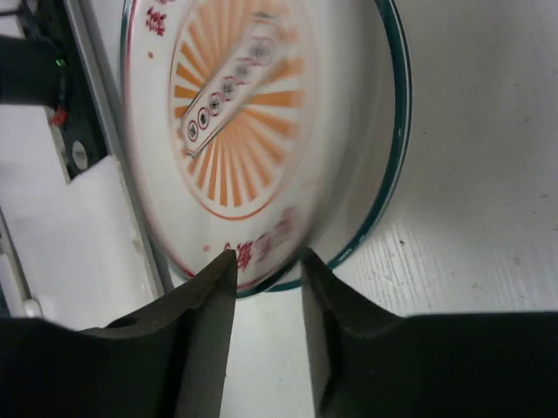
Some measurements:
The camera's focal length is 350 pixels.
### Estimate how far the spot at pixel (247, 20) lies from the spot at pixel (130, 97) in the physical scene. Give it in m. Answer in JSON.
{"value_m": 0.107}

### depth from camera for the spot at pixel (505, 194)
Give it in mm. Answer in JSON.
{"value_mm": 142}

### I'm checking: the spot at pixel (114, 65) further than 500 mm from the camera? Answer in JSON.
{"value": false}

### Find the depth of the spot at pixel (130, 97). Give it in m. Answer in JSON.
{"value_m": 0.233}

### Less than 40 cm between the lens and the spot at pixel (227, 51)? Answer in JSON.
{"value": true}

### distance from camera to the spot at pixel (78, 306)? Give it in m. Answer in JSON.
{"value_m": 0.469}

